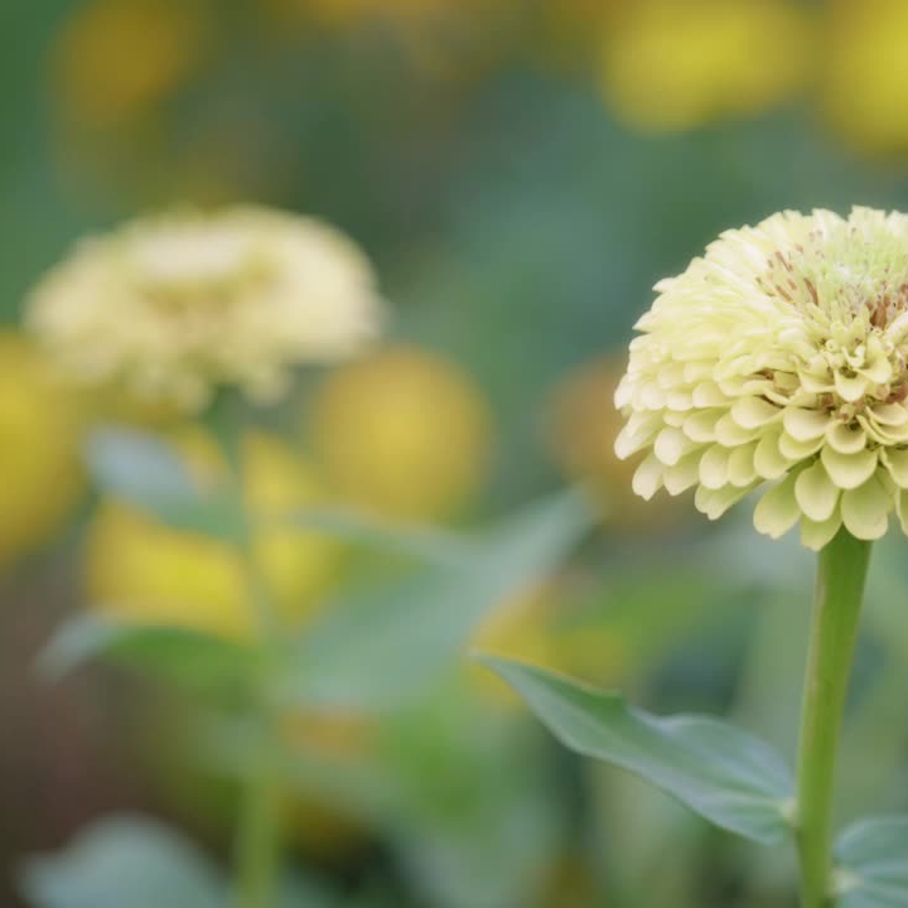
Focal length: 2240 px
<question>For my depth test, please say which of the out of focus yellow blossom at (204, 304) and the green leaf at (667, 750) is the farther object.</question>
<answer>The out of focus yellow blossom</answer>
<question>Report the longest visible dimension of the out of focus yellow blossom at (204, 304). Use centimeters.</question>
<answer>Approx. 7.0 cm</answer>
